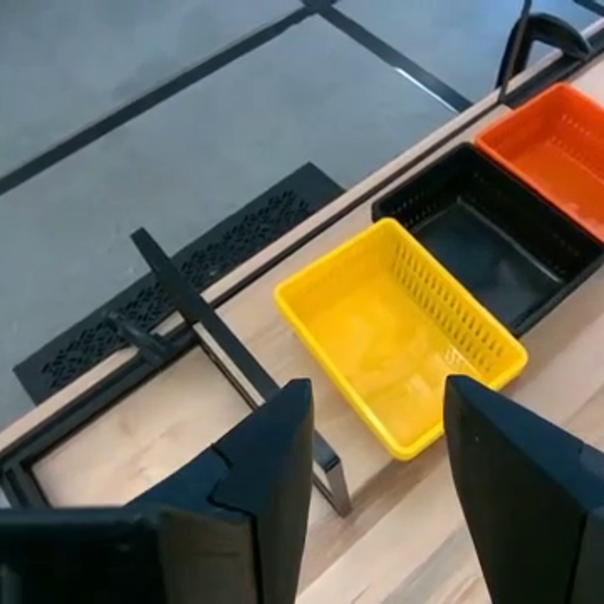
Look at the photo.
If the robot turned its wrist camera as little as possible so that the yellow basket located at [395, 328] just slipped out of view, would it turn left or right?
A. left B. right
A
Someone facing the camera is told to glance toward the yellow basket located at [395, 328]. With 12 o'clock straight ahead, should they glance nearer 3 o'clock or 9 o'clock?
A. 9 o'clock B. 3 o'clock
A
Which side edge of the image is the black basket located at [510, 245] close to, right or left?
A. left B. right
B
